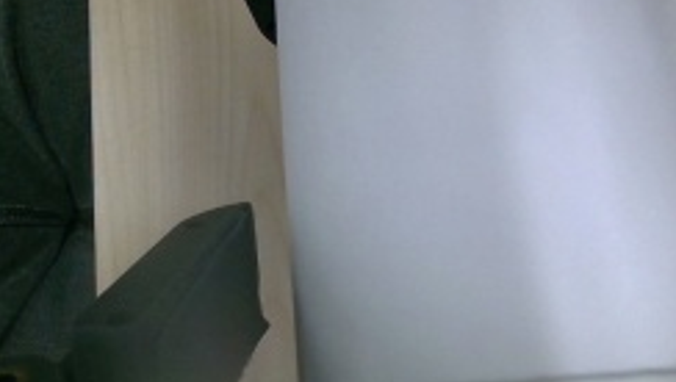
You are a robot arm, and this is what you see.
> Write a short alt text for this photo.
A dark gripper finger beside a large, plain pale surface, with light wood grain behind it.
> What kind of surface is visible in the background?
There is a light, wood-grained surface, with dark grey fabric-like material to its left.
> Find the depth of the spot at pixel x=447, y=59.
7.1cm.
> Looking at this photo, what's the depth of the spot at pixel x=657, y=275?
6.6cm.
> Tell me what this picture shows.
It is a blurry close view of a smooth whitish-grey surface filling the right side, a strip of pale wood grain, a dark angular gripper part at the bottom left, and dark fabric-like material along the left edge.
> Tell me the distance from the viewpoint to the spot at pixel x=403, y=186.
7.1cm.
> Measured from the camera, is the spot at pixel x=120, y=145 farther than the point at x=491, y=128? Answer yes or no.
Yes.
